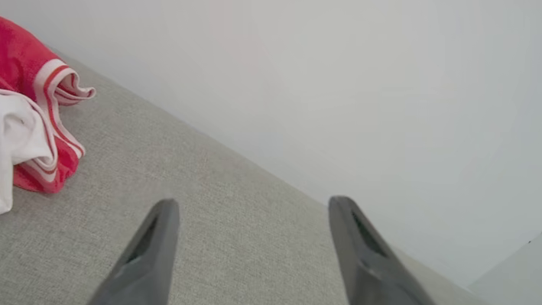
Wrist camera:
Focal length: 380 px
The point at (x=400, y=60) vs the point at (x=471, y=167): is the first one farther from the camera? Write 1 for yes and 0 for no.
0
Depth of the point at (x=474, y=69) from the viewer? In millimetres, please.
584 mm
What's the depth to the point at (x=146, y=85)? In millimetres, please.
577 mm
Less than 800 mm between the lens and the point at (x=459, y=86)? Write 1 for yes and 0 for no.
1
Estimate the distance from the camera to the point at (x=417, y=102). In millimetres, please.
607 mm
